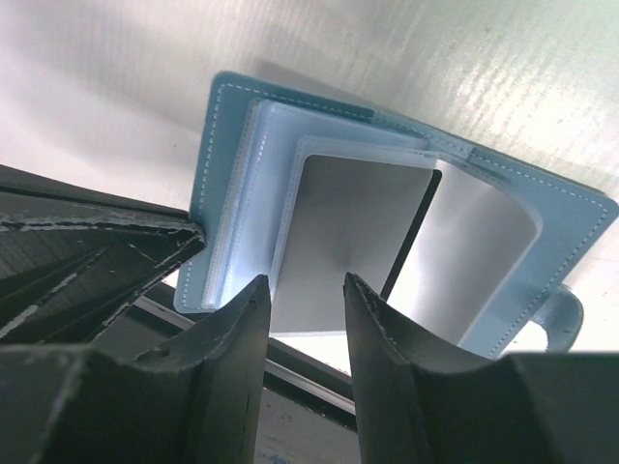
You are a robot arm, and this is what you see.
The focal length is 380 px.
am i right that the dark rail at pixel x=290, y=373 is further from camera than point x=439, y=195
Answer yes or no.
yes
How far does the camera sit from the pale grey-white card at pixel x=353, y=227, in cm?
15.6
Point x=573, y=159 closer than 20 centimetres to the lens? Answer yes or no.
yes
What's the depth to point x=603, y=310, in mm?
166
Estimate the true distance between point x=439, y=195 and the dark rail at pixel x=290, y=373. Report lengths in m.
0.140
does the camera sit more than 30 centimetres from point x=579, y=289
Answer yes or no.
no
